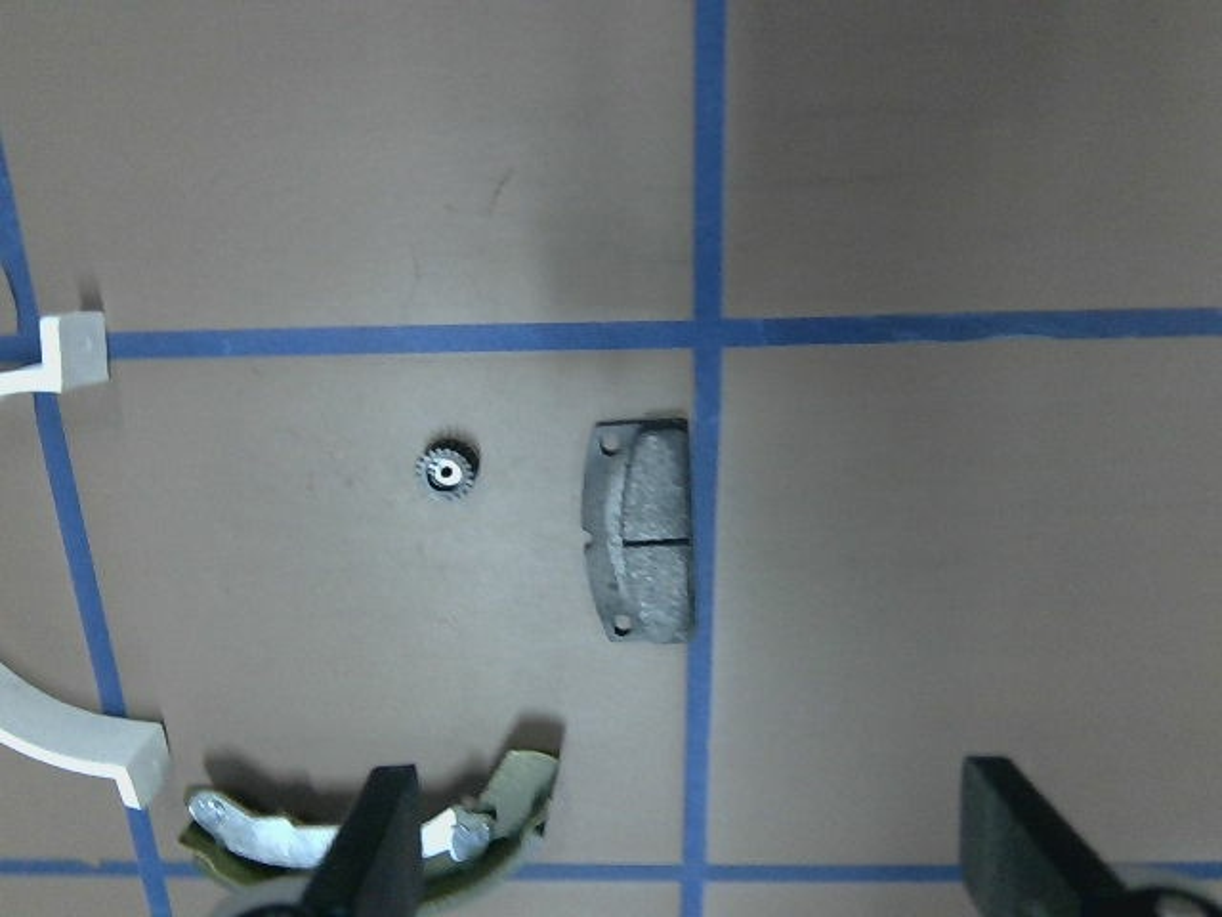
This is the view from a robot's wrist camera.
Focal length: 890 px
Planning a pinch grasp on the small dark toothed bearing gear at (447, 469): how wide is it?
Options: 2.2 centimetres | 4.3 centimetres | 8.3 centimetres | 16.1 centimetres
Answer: 2.2 centimetres
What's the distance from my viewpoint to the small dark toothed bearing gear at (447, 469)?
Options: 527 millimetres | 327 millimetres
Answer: 327 millimetres
